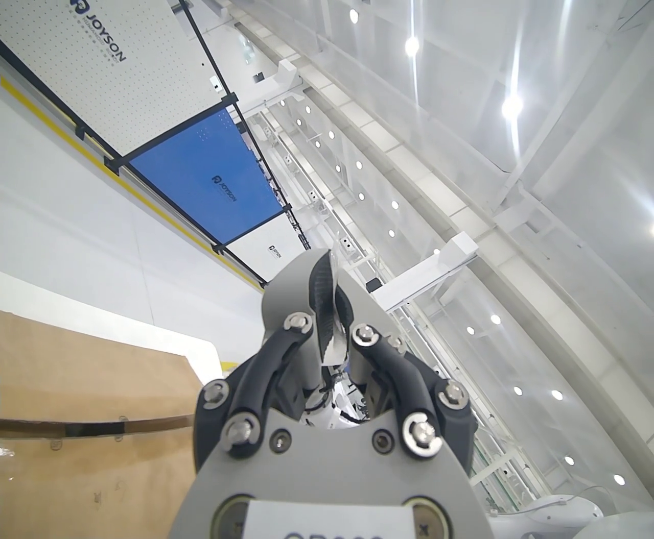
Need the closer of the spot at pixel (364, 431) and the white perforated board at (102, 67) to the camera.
The spot at pixel (364, 431)
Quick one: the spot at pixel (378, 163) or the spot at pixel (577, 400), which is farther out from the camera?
The spot at pixel (378, 163)
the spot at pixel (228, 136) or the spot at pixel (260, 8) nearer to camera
The spot at pixel (228, 136)
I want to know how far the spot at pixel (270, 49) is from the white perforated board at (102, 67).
About 7.52 m
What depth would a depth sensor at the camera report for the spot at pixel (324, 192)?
About 7.38 m
